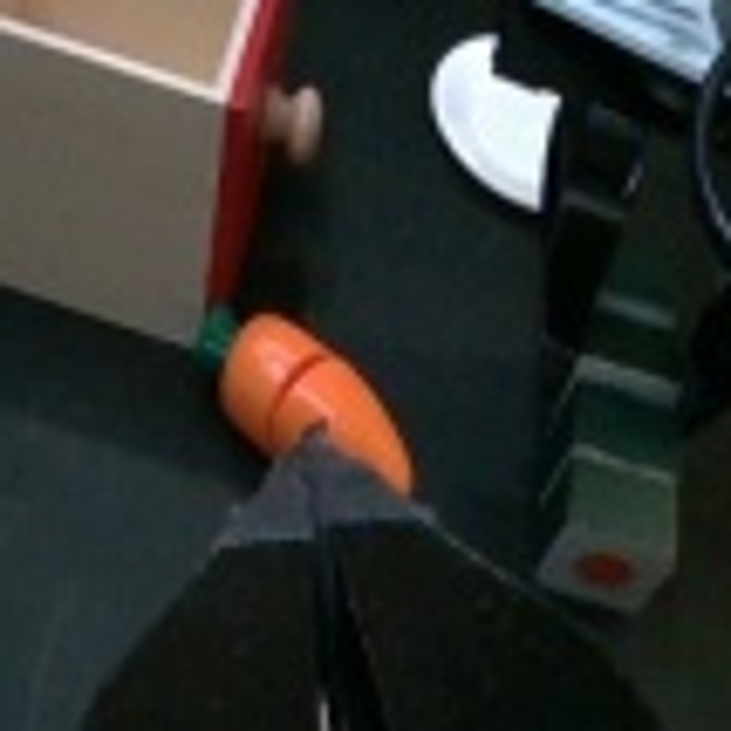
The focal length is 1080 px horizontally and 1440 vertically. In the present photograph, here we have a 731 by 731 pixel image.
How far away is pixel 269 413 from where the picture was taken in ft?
1.087

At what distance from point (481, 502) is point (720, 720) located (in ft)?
0.286

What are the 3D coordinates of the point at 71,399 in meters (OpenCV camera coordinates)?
(-0.096, 0.008, 0.344)

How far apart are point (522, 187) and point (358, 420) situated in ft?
0.463

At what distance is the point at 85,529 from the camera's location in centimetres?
32.1

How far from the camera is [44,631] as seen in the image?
301mm

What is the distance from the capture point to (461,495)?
0.357 meters

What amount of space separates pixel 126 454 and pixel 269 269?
83 mm

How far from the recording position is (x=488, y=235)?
42.3cm

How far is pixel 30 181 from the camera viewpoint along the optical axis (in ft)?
1.106

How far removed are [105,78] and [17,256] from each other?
2.80 inches

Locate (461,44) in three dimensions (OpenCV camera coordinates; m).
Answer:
(0.043, -0.109, 0.486)

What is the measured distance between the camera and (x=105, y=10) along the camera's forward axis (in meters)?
0.412

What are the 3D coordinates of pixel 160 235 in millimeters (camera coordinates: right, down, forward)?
(-66, -31, 339)

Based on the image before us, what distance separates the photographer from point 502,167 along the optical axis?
1.443ft

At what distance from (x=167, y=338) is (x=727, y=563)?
19.6 centimetres

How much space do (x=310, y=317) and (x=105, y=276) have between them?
0.244 ft

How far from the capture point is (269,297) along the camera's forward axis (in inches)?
15.15
